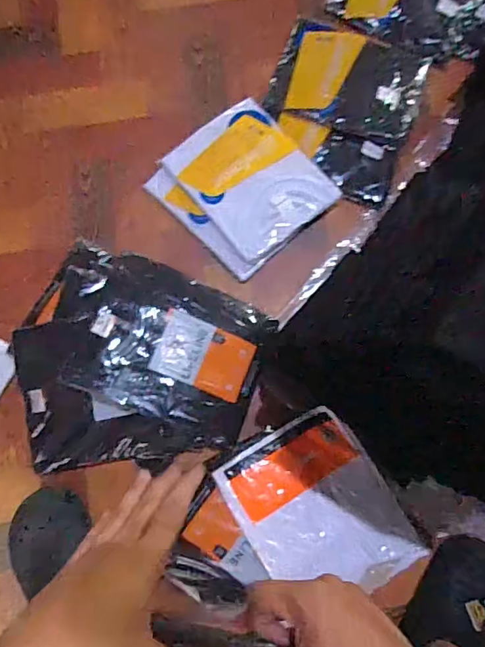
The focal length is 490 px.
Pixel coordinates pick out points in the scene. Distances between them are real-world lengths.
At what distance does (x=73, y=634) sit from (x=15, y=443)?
545mm

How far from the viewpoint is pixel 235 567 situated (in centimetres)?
68.4

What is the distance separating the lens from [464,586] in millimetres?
666

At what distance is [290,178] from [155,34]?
38.7 cm

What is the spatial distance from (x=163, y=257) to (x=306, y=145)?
0.984 ft

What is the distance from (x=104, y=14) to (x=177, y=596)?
97.4 centimetres

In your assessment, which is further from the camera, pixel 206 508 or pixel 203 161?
pixel 203 161

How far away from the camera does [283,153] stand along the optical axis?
31.90 inches

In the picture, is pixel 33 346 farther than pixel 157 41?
No

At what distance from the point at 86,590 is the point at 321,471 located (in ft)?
1.573

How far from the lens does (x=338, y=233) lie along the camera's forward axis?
31.97 inches

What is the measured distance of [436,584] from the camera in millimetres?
689

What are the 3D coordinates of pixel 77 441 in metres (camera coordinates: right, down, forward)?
(-0.242, 0.174, 0.714)

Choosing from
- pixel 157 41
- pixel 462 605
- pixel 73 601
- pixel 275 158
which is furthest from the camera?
pixel 157 41

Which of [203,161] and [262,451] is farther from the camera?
[203,161]

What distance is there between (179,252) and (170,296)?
0.103m

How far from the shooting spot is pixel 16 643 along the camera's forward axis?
24.3 cm

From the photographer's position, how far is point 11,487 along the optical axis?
28.96 inches

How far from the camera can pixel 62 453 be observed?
0.717m

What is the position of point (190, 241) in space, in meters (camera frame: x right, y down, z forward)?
(-0.084, -0.133, 0.798)

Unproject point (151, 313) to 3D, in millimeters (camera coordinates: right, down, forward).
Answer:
(-132, -14, 713)

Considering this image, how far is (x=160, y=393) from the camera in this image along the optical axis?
27.10 inches

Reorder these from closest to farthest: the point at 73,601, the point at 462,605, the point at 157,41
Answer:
the point at 73,601
the point at 462,605
the point at 157,41
